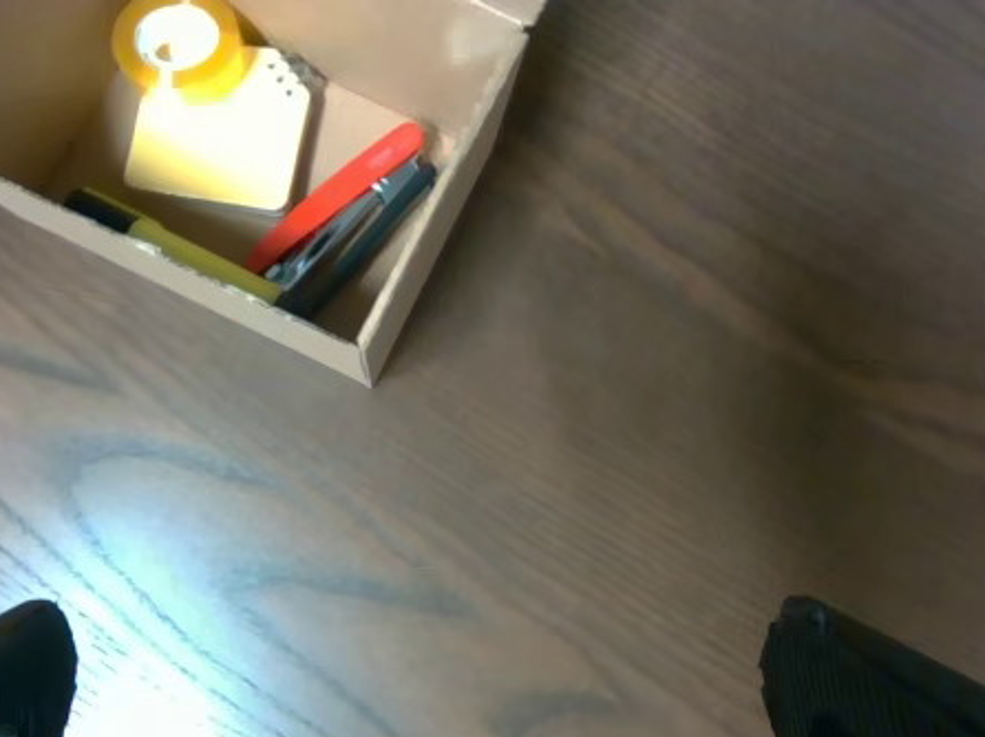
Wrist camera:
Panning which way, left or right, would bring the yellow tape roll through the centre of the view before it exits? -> left
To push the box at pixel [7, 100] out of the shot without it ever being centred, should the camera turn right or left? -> right
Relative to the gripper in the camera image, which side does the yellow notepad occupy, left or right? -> left
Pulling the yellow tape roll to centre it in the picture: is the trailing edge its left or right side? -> left
